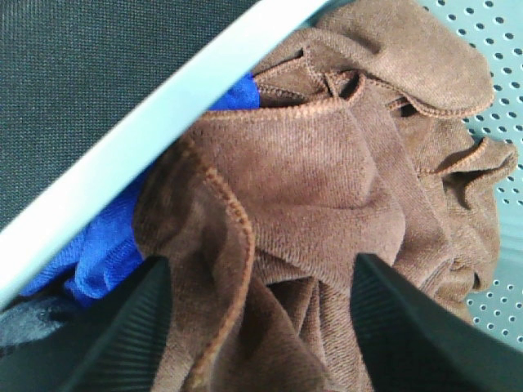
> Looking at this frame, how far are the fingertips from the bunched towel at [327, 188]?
65 mm
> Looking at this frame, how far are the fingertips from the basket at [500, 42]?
181 mm
